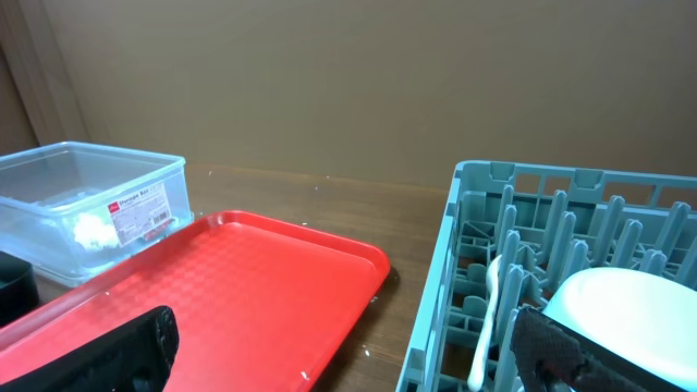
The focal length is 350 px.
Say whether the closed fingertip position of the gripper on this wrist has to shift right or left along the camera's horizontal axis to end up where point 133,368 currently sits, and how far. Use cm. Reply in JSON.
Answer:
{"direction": "left", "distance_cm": 4.6}

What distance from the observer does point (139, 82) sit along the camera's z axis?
77.8 centimetres

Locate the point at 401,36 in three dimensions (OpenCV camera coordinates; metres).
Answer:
(0.088, -0.249, 0.553)

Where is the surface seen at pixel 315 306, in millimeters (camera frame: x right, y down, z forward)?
(-31, 116, 369)

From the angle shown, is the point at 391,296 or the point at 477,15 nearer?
the point at 391,296

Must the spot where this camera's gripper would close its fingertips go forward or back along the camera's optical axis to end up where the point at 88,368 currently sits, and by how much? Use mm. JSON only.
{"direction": "back", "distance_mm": 32}

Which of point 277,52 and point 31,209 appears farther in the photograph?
point 277,52

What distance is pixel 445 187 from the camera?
62.6 cm

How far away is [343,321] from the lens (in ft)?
1.143

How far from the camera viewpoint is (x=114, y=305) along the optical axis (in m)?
0.379

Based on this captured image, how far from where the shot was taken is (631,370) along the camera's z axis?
6.2cm

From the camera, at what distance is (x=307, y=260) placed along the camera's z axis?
1.448ft

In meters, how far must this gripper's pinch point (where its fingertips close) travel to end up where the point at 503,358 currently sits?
0.210

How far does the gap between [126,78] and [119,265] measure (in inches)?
21.64

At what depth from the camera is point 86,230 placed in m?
0.392

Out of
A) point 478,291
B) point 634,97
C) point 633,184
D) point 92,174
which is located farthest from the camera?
point 92,174

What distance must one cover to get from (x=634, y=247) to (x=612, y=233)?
5.1cm

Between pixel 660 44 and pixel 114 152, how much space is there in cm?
79.3

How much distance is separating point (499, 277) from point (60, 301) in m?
0.447

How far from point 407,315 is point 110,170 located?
0.543 metres

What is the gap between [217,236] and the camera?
1.645 feet

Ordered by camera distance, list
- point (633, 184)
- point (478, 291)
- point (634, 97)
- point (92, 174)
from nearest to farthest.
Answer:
point (478, 291)
point (633, 184)
point (634, 97)
point (92, 174)

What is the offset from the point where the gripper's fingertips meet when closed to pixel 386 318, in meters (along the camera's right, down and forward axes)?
(0.041, 0.088, 0.257)

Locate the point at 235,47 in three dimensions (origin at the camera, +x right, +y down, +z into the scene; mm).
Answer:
(-205, -277, 660)

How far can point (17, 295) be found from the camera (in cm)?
36.5

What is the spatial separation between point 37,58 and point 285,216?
0.737m

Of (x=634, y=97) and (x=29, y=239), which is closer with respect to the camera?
(x=29, y=239)
